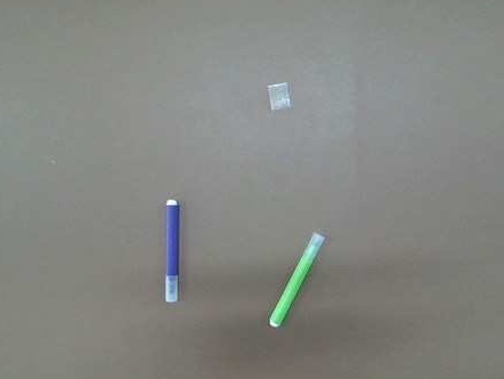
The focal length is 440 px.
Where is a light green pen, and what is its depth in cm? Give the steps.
Position in the image: (307, 259)
Endpoints: (273, 325), (319, 234)
Apparent size = √((319 - 273)² + (325 - 234)²) = 102 px
Actual size ≈ 13.1 cm
Depth = focal length · actual size / apparent size = 440 · 13.1 / 102 = 56.5 cm
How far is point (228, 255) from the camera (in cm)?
57.3
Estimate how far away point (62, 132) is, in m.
0.57
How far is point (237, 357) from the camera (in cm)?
59.2
